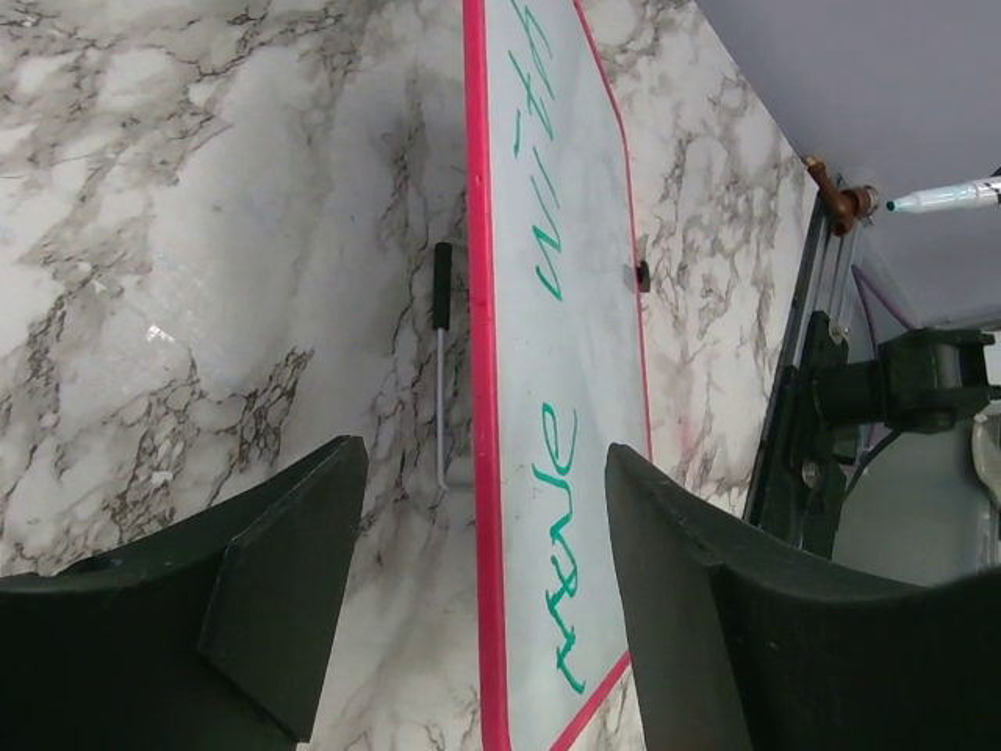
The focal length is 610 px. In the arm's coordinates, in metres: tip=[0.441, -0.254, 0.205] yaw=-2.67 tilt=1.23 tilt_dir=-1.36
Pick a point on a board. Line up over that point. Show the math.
Board: at (554, 296)
Spot straight below the gripper: (268, 505)
Gap right in the image ≈ 0.062 m
Gap up in the image ≈ 0.074 m
Image right, in the arm's axes = (cos(yaw), sin(yaw)) = (cos(-2.67), sin(-2.67)) = (-0.891, -0.454)
Image up, in the arm's axes = (-sin(yaw), cos(yaw)) = (0.454, -0.891)
Move = gap right × image right + gap up × image up = 0.062 × (-0.891, -0.454) + 0.074 × (0.454, -0.891) = (-0.022, -0.094) m
Goal = tip + move = (0.441, -0.254) + (-0.022, -0.094) = (0.419, -0.348) m
Length of the move = √((-0.022)² + (-0.094)²) = 0.097 m
Lined up already (within 0.02 m)? 0.097 ≥ 0.02, so no
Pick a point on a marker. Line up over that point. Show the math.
Marker: at (972, 194)
Spot straight below the gripper: (268, 505)
Gap right in the image ≈ 0.168 m
Gap up in the image ≈ 0.102 m
Image right, in the arm's axes = (cos(yaw), sin(yaw)) = (cos(-2.67), sin(-2.67)) = (-0.891, -0.454)
Image up, in the arm's axes = (-sin(yaw), cos(yaw)) = (0.454, -0.891)
Move = gap right × image right + gap up × image up = 0.168 × (-0.891, -0.454) + 0.102 × (0.454, -0.891) = (-0.103, -0.167) m
Goal = tip + move = (0.441, -0.254) + (-0.103, -0.167) = (0.338, -0.421) m
Length of the move = √((-0.103)² + (-0.167)²) = 0.196 m
Lined up already (within 0.02 m)? 0.196 ≥ 0.02, so no
